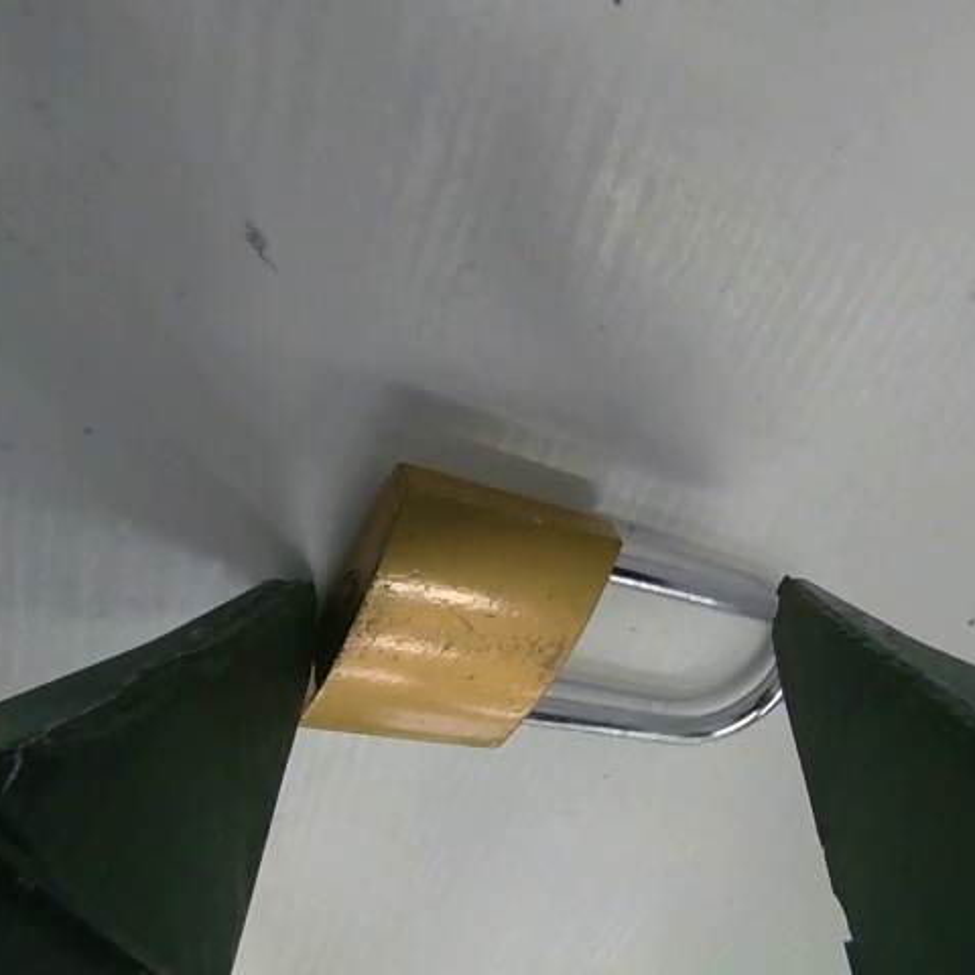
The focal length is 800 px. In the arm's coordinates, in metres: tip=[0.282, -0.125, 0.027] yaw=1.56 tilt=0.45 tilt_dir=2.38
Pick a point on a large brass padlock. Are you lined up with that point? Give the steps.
Large brass padlock: at (468, 612)
Spot straight below the gripper: (539, 591)
Offset right in the image ≈ -0.015 m
Offset up in the image ≈ 0.004 m
Image right, in the arm's axes = (cos(yaw), sin(yaw)) = (cos(1.56), sin(1.56)) = (0.011, 1.000)
Image up, in the arm's axes = (-sin(yaw), cos(yaw)) = (-1.000, 0.011)
Move = offset right · image right + offset up · image up = -0.015 · (0.011, 1.000) + 0.004 · (-1.000, 0.011) = (-0.004, -0.015) m
New position = tip + move = (0.282, -0.125) + (-0.004, -0.015) = (0.278, -0.140) m
Length of the move = √((-0.004)² + (-0.015)²) = 0.016 m
Lined up (within 0.02 m)? 0.016 < 0.02, so yes
